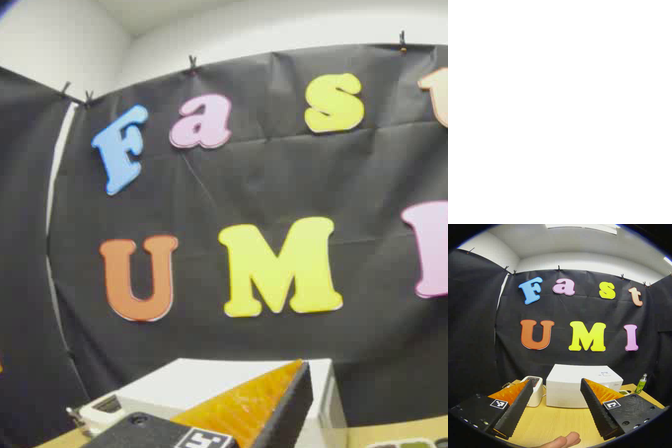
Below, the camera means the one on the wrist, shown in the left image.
how far away is the surface at (246, 55) from the surface at (340, 348)
Give it in mm. Roughly is fine. Just about 1216 mm.
The surface at (340, 348) or the surface at (246, 55): which one is nearer the camera? The surface at (340, 348).
What is the range offset of the surface at (229, 322) behind the surface at (386, 273) (mm)? Roughly is fine. The surface at (229, 322) is farther by 176 mm.
Tell me the distance between the camera and the surface at (193, 195). Give it in mm. Roughly is fine. It's roughly 1047 mm from the lens.
i need the depth for the surface at (360, 268)
Give it in mm. Roughly is fine. I'd say 838 mm.
What's the range from the camera to the surface at (120, 262) (mm)? Roughly is fine. Its depth is about 1091 mm.
